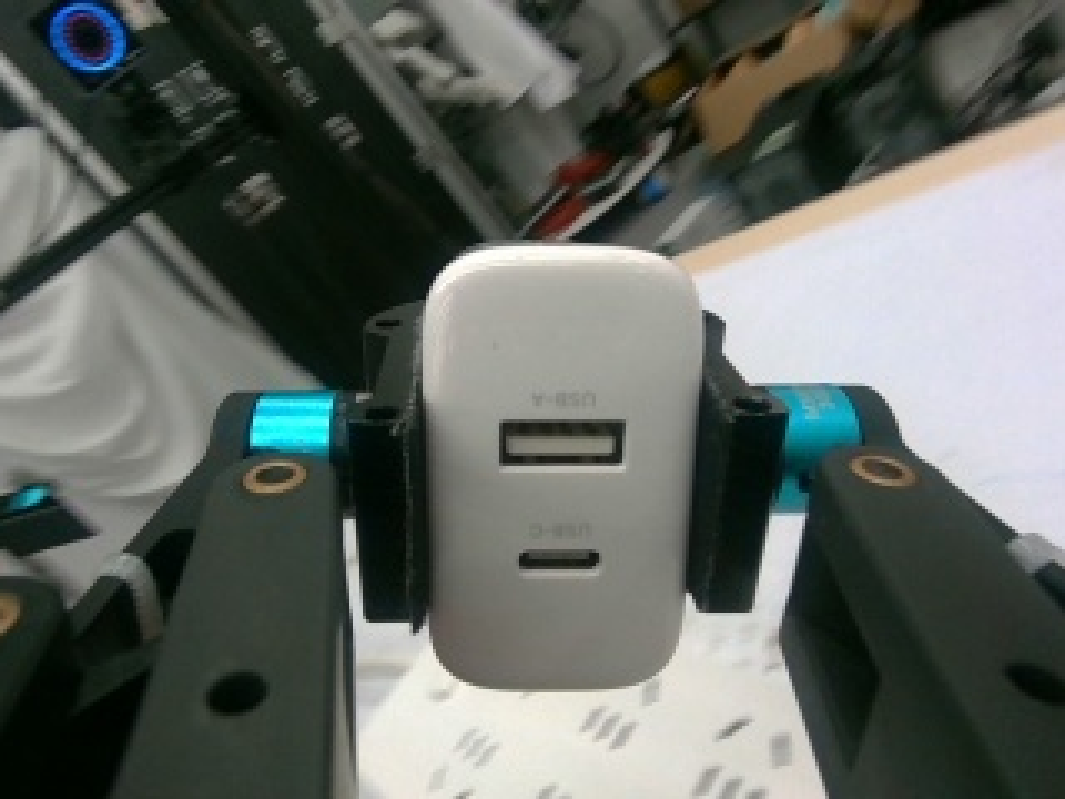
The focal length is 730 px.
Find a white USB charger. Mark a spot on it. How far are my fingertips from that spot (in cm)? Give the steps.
Where the fingertips would meet: at (535, 440), depth ≈ 11.2 cm
White USB charger: at (564, 457), depth ≈ 9.2 cm
Ahead = object depth − fingertip depth = 9.2 − 11.2 = -2.0 cm
Right of the fingertips ≈ 0.2 cm
Down from the fingertips ≈ 0.1 cm
Straight-line distance = √(ahead² + right² + down²) = √((-2.0)² + 0.2² + 0.1²) = 2.0 cm
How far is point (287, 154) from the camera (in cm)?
193.4
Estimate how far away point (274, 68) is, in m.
1.913
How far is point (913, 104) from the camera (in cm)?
139.9
